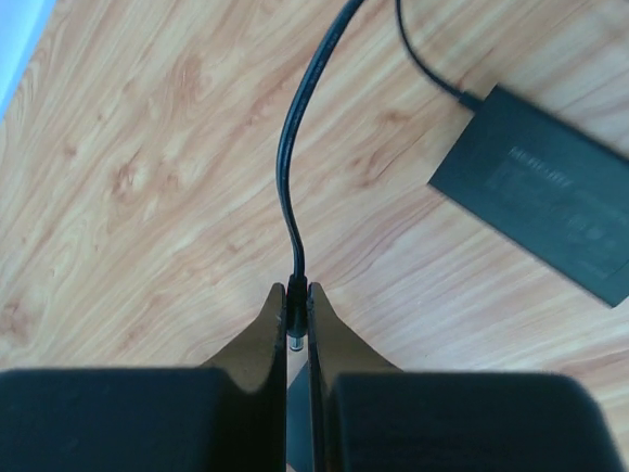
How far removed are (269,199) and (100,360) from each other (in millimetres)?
306

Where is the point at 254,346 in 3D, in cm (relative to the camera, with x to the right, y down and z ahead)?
(-1.3, 2.3, 8.7)

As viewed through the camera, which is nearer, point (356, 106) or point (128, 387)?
point (128, 387)

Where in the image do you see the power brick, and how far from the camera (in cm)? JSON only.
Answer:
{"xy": [552, 211], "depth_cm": 19.9}

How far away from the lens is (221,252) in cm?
34.0

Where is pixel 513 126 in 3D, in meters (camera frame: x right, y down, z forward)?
(0.092, -0.051, 0.196)

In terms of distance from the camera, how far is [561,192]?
0.639 ft

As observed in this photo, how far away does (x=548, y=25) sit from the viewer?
0.685 ft

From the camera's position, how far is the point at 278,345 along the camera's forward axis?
8.9 centimetres

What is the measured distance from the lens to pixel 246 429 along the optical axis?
0.04 meters

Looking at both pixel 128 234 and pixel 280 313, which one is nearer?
pixel 280 313

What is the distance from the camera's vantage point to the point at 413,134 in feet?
0.82

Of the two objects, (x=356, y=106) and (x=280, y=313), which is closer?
(x=280, y=313)

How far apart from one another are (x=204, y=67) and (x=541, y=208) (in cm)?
23.9

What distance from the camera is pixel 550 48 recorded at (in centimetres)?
21.1

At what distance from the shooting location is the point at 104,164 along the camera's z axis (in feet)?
1.23

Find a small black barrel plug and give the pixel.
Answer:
(298, 315)

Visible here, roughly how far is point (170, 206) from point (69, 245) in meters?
0.16

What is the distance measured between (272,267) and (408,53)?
0.17 m
